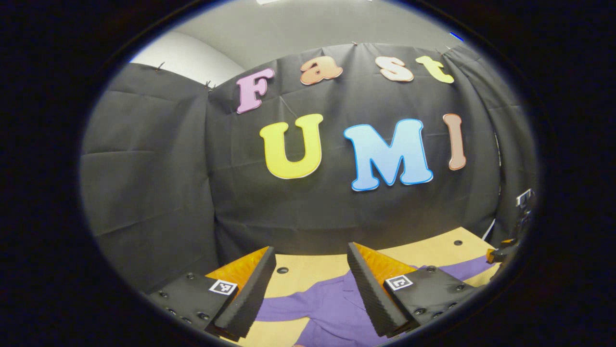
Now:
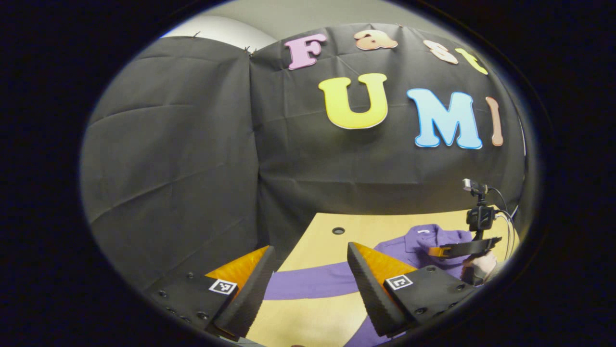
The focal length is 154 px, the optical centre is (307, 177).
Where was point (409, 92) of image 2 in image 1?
[346, 132]
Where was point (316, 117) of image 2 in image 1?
[258, 166]
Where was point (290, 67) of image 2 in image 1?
[238, 111]
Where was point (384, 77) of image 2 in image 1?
[320, 118]
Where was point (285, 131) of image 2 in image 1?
[232, 179]
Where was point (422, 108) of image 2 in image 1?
[359, 148]
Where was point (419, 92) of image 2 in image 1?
[357, 129]
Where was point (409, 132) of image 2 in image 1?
[347, 176]
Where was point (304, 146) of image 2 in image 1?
[248, 194]
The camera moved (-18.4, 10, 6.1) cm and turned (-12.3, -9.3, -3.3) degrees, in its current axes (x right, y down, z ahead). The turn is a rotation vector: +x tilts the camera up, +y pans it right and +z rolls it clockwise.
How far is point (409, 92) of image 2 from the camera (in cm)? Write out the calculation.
In image 1: (346, 132)
Lens distortion: too large to triangulate
Estimated depth: about 50.7 cm
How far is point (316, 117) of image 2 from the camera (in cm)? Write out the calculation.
In image 1: (258, 166)
Lens distortion: too large to triangulate
Estimated depth: about 76.0 cm
